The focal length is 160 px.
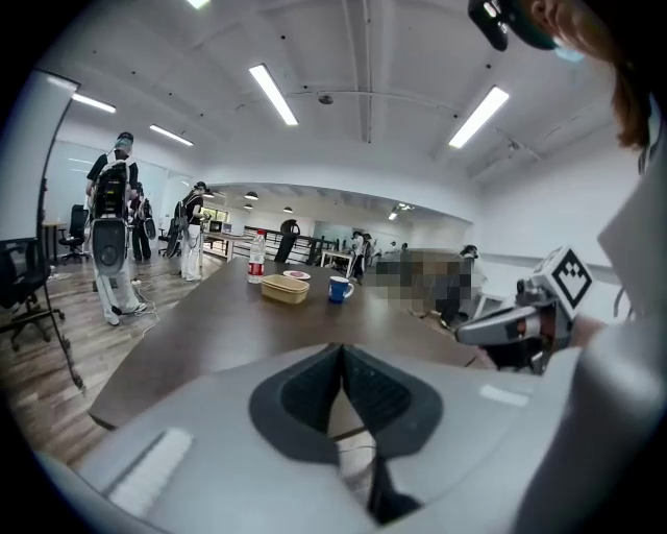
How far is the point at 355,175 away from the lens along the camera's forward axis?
10.006ft

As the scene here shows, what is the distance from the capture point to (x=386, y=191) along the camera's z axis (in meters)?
3.00

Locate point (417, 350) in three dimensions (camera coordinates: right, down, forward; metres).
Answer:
(0.220, 0.228, 0.369)

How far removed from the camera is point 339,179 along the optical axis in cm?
312.3

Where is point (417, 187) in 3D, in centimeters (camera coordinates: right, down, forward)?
(170.3, -167.8, 287.9)

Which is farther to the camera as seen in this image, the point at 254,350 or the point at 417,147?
the point at 417,147

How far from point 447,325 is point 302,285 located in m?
3.03

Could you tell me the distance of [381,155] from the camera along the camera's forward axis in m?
2.89

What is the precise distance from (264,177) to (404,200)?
3.34 m

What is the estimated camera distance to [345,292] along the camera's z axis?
24.60 inches

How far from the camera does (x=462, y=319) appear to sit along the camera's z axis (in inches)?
107.64

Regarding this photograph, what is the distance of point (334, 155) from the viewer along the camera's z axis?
9.964 feet

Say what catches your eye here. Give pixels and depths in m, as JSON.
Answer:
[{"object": "yellow container", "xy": [286, 290], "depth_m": 0.523}]

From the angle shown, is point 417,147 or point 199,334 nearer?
point 199,334

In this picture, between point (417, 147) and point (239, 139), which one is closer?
point (417, 147)

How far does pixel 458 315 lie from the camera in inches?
114.72

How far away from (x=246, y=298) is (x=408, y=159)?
12.561 feet

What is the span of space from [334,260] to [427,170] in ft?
11.35
